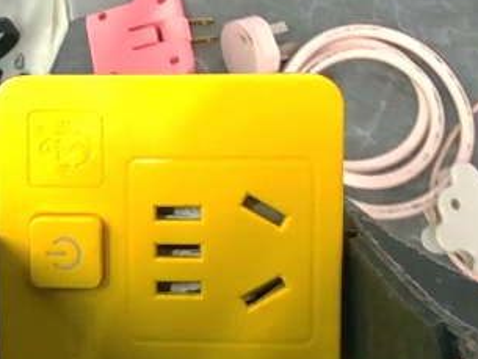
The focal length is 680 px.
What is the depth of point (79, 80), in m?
0.112
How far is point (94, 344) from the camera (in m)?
0.115
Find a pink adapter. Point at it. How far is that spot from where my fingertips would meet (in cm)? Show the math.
Where the fingertips would meet: pixel (174, 204), depth ≈ 15.0 cm
Pink adapter: pixel (141, 38), depth ≈ 39.0 cm
Forward = object depth − fingertip depth = 39.0 − 15.0 = 24.0 cm
Right of the fingertips ≈ -2.1 cm
Down from the fingertips ≈ -6.8 cm
Distance = √(forward² + right² + down²) = √(24.0² + (-2.1)² + (-6.8)²) = 25.0 cm
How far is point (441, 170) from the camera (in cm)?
35.0
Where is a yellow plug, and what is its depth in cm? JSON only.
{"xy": [168, 173], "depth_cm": 11.2}
